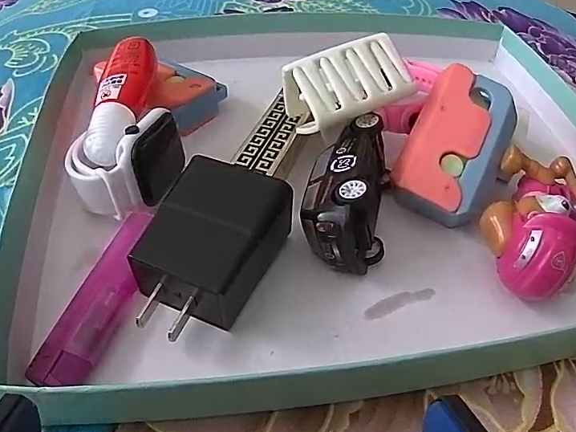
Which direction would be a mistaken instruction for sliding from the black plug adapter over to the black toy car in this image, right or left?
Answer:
left
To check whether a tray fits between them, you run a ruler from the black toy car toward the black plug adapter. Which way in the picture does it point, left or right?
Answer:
left
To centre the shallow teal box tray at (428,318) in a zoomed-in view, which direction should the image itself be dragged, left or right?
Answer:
left
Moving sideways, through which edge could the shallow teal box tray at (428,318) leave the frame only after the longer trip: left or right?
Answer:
left
